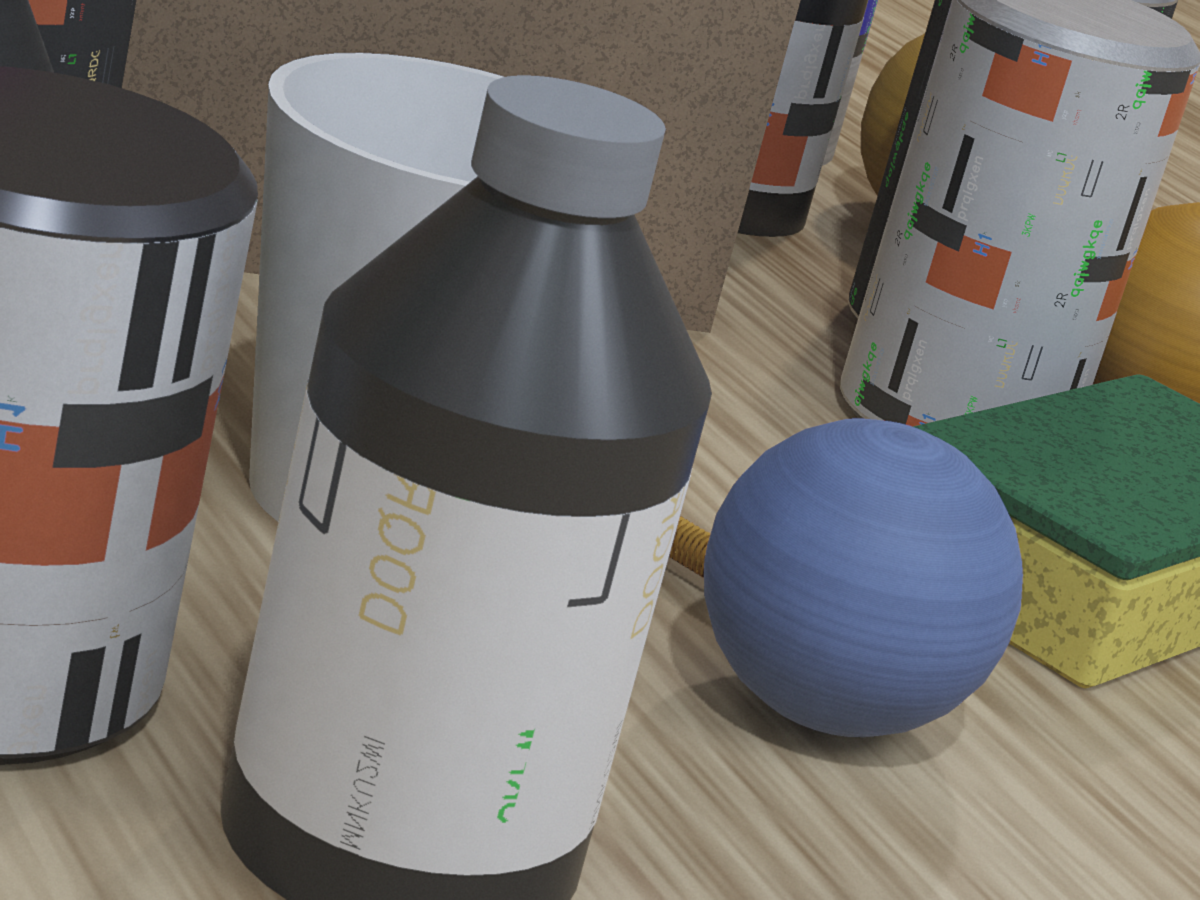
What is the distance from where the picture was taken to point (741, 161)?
750 millimetres

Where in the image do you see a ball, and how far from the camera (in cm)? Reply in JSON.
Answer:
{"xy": [863, 578], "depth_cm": 53.5}

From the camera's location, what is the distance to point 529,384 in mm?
431

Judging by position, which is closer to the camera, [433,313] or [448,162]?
[433,313]

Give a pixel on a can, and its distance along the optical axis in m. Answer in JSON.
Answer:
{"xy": [1018, 205], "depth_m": 0.690}

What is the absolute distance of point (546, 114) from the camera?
436 mm

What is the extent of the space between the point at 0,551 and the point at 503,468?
0.312 ft

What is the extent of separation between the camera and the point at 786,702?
1.817 feet

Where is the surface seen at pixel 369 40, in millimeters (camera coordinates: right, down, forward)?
(-61, -108, 710)

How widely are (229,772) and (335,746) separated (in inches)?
1.50

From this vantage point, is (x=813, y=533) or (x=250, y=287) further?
(x=250, y=287)

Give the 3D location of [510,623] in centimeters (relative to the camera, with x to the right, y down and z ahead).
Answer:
(-1.5, 2.9, 44.5)

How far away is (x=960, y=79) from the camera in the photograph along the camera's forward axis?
2.271 feet

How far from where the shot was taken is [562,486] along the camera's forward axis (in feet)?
1.428

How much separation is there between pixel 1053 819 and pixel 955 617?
0.180 feet

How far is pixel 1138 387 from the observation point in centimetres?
70.9

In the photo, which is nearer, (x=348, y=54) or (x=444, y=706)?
(x=444, y=706)

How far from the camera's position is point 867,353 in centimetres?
72.8

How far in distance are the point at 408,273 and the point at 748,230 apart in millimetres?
424
